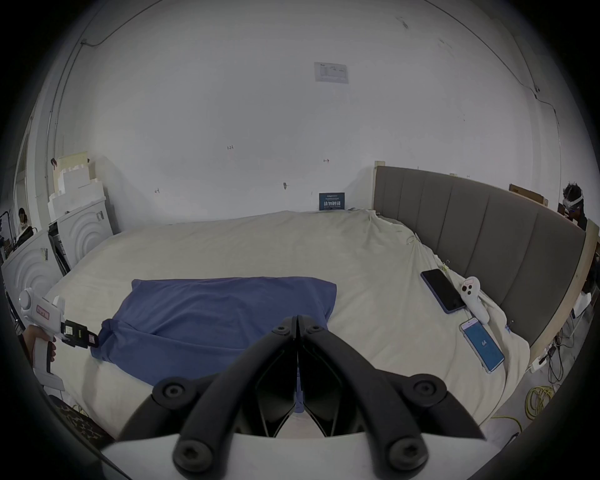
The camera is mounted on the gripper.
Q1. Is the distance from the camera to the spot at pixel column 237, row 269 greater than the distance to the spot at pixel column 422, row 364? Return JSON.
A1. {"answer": true}

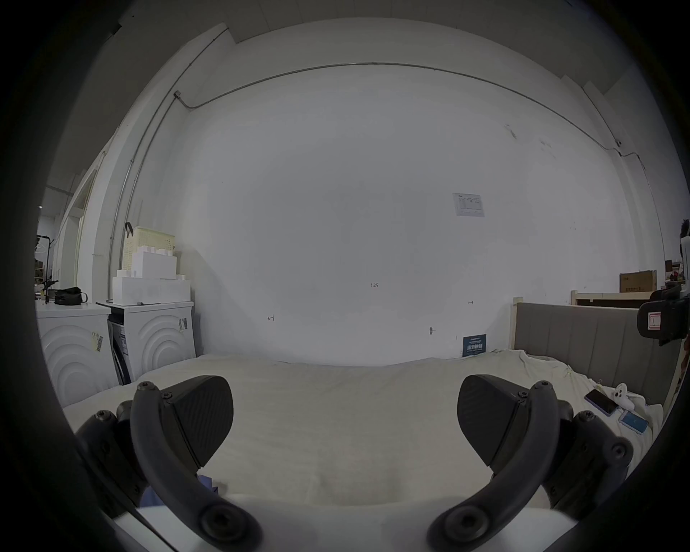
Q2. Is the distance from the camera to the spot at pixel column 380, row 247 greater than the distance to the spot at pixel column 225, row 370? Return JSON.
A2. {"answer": true}

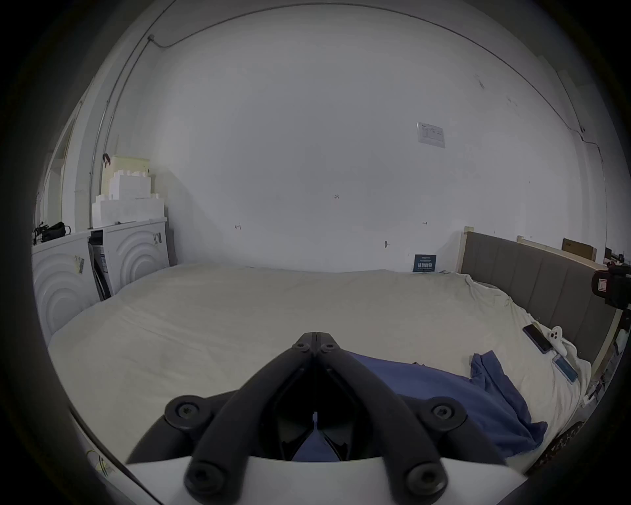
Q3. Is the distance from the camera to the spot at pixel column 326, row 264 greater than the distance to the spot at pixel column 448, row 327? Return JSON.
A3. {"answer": true}

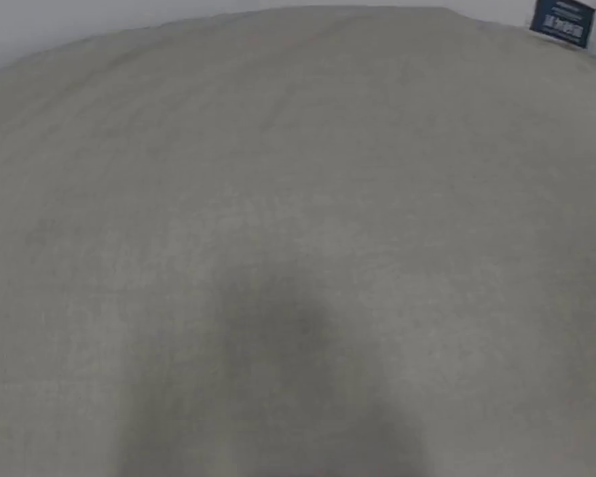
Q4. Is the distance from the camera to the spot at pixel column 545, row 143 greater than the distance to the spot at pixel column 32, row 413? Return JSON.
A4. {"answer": true}

